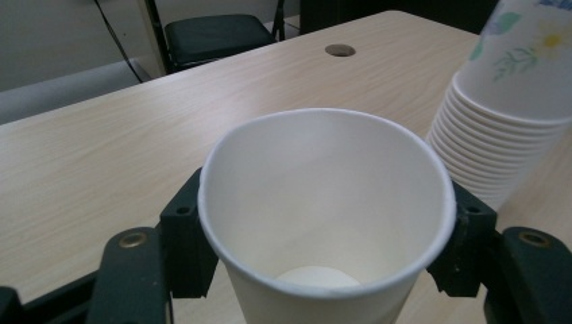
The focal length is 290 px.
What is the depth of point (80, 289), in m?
0.062
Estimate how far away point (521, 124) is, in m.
0.169
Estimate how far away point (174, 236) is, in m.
0.070
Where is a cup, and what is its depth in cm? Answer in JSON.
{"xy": [327, 196], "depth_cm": 10.8}
